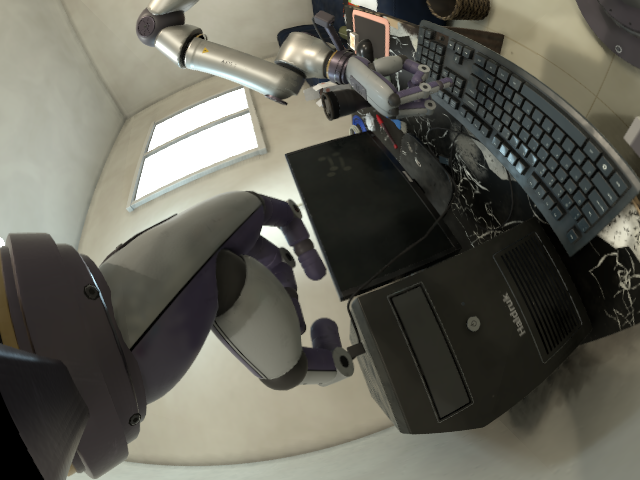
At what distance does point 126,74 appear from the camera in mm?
1500

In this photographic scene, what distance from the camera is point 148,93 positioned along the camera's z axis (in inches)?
69.51

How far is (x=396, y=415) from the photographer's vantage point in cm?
22.1

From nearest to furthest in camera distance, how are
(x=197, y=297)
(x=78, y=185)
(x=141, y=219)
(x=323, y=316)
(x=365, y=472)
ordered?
(x=197, y=297) < (x=365, y=472) < (x=323, y=316) < (x=141, y=219) < (x=78, y=185)

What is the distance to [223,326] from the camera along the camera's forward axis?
78 mm

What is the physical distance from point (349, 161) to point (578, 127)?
0.541m

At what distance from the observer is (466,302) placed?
0.256 metres

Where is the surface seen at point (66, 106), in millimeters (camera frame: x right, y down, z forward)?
(-1827, -962, 984)

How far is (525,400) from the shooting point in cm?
27.9

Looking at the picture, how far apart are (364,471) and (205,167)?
1300 mm

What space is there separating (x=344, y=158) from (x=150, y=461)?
122.4cm

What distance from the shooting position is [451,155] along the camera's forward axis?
46.8 cm

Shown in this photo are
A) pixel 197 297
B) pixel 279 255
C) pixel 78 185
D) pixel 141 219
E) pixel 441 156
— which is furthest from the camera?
pixel 78 185

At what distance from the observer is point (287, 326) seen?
8.9cm

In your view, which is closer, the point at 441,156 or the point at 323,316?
the point at 441,156

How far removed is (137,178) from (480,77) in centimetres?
162.9

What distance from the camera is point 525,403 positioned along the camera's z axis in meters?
0.269

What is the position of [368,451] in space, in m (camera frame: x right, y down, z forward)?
(0.108, 0.471, 0.422)

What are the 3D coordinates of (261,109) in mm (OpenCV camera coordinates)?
(-362, -807, 1404)

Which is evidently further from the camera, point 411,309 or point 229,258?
point 411,309

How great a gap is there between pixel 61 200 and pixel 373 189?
1748 mm

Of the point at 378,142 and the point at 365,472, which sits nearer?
the point at 365,472

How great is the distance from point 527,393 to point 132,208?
5.224ft
